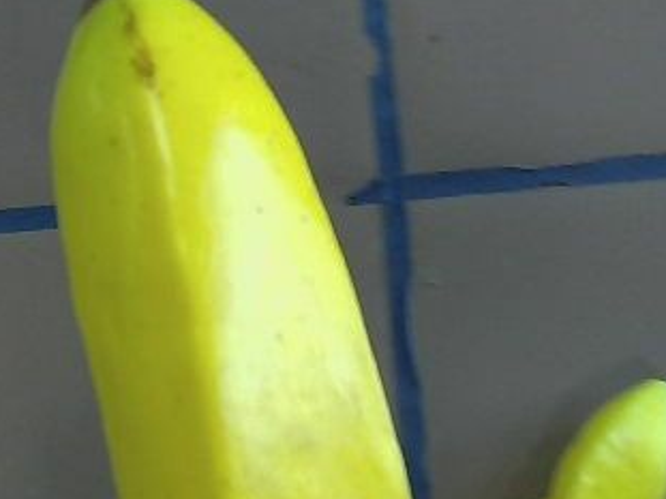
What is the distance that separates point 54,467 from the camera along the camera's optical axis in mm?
386

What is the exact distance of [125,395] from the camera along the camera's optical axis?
13.1cm

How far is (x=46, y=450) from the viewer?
1.267ft

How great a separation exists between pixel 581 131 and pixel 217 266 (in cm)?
28.9

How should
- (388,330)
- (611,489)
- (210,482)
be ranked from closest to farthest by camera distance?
1. (210,482)
2. (611,489)
3. (388,330)

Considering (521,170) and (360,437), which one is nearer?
(360,437)

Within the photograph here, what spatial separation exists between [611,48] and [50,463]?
0.271m

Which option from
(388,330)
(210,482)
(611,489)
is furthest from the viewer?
(388,330)

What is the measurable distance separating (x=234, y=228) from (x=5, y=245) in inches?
11.51

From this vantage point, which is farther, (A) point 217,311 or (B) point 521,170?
(B) point 521,170

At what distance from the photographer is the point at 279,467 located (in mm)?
125

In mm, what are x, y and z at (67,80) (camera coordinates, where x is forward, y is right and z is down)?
(139, -38, -24)

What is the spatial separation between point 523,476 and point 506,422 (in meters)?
0.021

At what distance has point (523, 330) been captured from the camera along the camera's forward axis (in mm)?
385

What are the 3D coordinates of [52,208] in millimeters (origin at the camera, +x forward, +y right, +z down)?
(395, -114, -17)

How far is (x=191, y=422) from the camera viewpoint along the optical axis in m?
0.125

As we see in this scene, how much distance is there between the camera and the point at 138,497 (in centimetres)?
13.1

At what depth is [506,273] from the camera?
38.7 centimetres

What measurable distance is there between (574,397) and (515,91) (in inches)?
4.63

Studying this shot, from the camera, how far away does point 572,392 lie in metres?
0.383

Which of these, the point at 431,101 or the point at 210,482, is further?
the point at 431,101

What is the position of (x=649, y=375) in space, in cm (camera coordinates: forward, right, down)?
(38.3, 11.5, 4.7)
